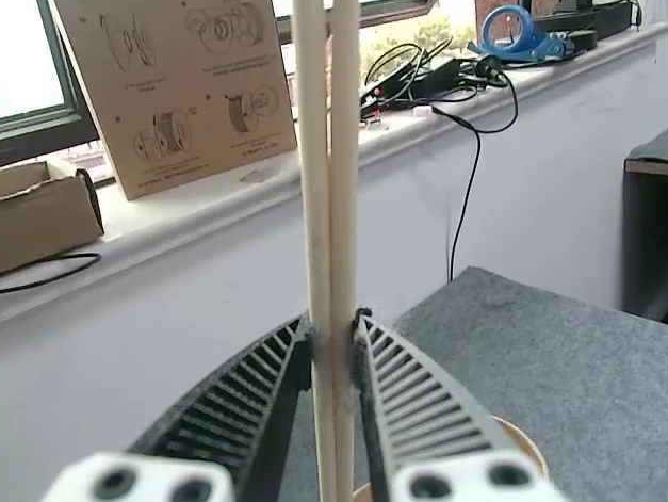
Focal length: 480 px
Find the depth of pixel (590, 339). That's 56.8 cm.
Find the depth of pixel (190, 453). That's 8.5 cm.
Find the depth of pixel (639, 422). That's 46.1 cm.
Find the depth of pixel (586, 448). That's 44.9 cm.
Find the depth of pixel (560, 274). That's 88.5 cm.
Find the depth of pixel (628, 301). That's 110.4 cm.
